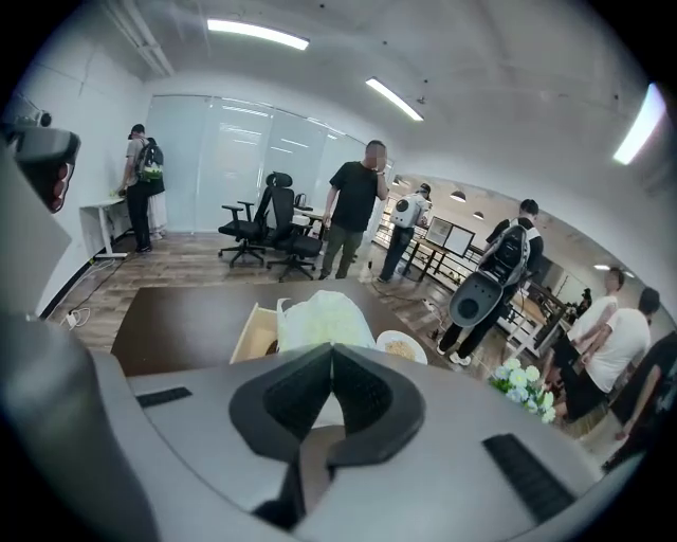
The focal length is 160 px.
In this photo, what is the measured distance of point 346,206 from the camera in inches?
60.78

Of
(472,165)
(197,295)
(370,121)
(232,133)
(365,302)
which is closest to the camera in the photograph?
(197,295)

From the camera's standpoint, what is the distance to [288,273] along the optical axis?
2.027m

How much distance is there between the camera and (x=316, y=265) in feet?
7.937

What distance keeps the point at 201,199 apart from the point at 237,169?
0.827 m

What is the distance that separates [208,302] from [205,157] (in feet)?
9.972

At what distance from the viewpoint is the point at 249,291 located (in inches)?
18.12

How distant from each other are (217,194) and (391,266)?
10.628ft

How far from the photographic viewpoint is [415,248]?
2759 millimetres

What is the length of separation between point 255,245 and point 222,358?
231.7 cm

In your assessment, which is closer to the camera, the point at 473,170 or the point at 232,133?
the point at 232,133

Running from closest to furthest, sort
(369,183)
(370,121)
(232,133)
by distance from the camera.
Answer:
(369,183) < (232,133) < (370,121)

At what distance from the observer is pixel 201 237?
7.598ft

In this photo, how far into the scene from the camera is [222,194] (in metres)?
2.341

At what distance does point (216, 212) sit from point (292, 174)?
5.226ft

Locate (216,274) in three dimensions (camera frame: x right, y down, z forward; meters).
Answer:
(-1.426, 0.083, 1.634)

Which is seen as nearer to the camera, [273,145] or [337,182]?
[337,182]

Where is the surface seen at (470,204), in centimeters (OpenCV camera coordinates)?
(501.8, -236.9, 477.5)

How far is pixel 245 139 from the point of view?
6.715ft

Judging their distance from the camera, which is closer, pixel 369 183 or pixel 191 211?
pixel 369 183

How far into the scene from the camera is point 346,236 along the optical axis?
1715 mm

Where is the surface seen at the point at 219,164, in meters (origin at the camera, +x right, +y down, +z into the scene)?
(-1.976, -1.737, 2.058)

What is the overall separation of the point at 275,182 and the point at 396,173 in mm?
3532
